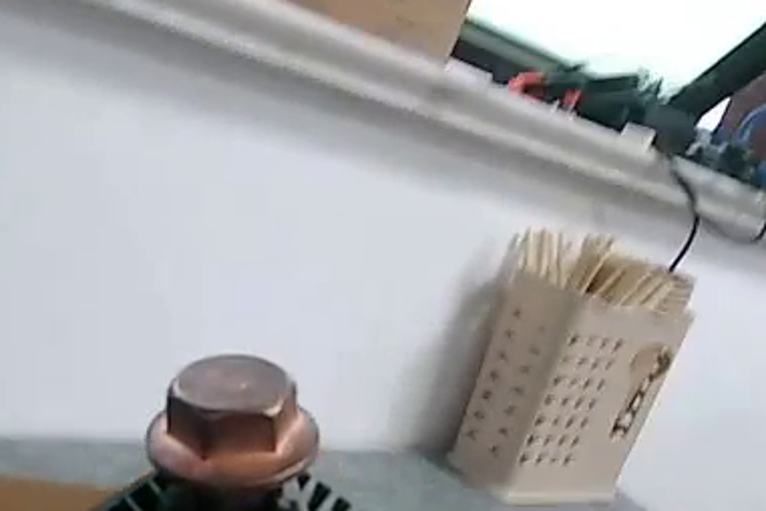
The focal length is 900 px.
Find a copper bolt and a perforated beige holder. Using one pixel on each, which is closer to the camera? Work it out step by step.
Copper bolt: pixel (234, 435), depth ≈ 11.6 cm
Perforated beige holder: pixel (578, 365), depth ≈ 64.5 cm
Depths: 11.6 < 64.5
Closer to the camera: copper bolt
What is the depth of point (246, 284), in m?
0.57
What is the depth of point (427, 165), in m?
0.61
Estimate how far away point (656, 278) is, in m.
0.67
